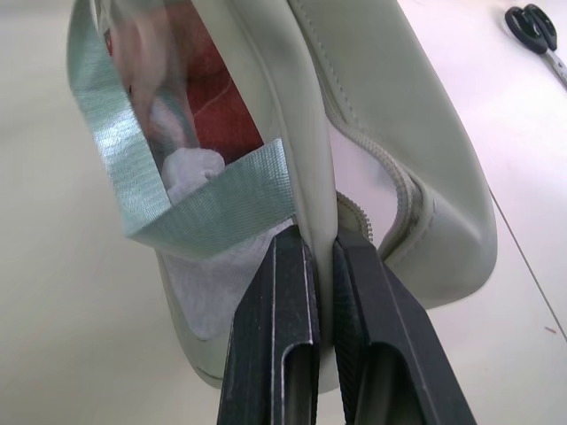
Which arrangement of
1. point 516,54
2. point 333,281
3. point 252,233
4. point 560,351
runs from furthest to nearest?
point 516,54, point 560,351, point 252,233, point 333,281

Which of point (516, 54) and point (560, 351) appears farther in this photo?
point (516, 54)

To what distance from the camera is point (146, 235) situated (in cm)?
12.0

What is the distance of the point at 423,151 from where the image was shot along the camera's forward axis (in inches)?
3.94

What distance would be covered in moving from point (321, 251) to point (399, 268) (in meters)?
0.03

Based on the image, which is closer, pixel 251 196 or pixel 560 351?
pixel 251 196

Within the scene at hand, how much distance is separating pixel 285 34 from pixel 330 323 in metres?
0.07

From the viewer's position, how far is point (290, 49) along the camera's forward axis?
0.269ft

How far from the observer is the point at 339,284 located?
0.235ft

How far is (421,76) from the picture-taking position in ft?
0.35

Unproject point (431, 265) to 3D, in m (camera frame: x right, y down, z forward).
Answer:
(0.043, 0.015, 0.099)

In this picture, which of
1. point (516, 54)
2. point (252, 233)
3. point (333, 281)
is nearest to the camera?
point (333, 281)

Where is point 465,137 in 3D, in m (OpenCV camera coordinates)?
(0.059, -0.023, 0.109)

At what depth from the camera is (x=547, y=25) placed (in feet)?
1.35

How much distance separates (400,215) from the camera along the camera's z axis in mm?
94

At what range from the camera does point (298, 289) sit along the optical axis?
0.214 ft

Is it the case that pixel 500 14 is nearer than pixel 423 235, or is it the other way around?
pixel 423 235

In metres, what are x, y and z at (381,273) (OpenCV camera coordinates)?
(0.020, 0.012, 0.068)

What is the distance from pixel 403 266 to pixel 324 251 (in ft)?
0.11

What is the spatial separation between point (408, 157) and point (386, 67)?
0.097 ft

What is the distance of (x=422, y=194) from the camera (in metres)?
0.09

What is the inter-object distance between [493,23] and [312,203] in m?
0.47

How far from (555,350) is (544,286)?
49 mm
